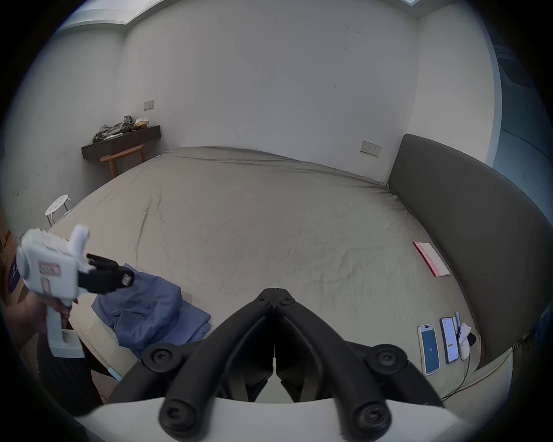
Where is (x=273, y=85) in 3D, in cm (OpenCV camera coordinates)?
(-2.6, -104.2, 97.1)

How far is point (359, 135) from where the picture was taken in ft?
3.573

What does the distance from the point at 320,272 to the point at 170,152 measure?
4.862 feet

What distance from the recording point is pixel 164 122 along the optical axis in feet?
3.940

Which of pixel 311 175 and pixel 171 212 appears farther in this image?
pixel 311 175

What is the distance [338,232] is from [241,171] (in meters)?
0.651

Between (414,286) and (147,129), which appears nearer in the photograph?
(414,286)

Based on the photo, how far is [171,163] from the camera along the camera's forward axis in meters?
0.946

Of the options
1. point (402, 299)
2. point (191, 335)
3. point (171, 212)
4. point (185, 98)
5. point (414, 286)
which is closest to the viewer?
point (191, 335)

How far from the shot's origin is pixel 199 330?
9.75 inches

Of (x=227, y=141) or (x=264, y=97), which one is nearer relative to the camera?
(x=264, y=97)

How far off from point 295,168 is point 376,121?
0.812 m

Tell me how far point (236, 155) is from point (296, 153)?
0.493 metres

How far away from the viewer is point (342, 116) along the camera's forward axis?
1032 millimetres

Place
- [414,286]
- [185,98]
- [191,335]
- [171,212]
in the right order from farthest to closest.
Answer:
[185,98], [171,212], [414,286], [191,335]

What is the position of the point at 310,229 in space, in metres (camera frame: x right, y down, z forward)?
(0.117, 0.030, 0.565)

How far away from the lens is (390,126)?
38.53 inches

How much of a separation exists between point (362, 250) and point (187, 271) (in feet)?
1.775

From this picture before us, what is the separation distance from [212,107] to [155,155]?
0.919 m

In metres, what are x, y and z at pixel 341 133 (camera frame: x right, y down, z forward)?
(0.514, -0.698, 1.113)

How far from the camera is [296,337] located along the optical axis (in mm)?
63

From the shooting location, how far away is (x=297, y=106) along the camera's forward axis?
1052 mm

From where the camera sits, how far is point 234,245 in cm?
46.0
